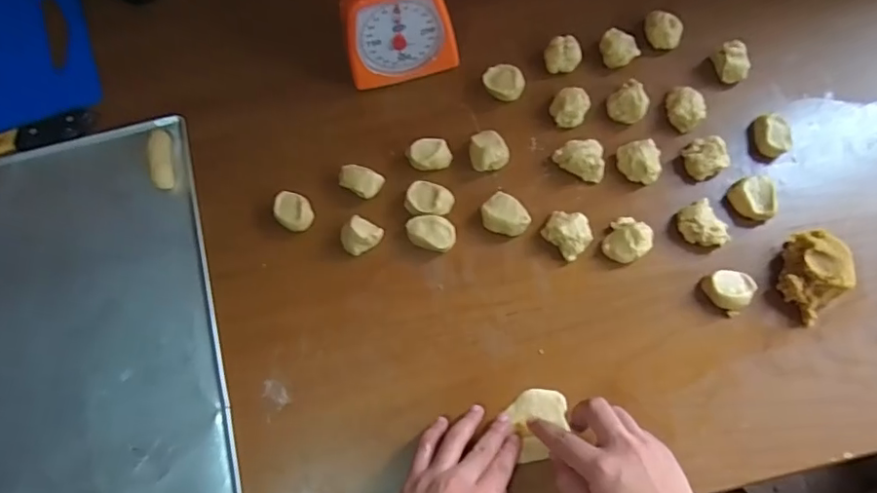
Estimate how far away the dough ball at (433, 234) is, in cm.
57.0
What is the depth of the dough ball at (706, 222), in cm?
55.8
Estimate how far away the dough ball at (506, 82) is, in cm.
61.6
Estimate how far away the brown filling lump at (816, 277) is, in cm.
53.4
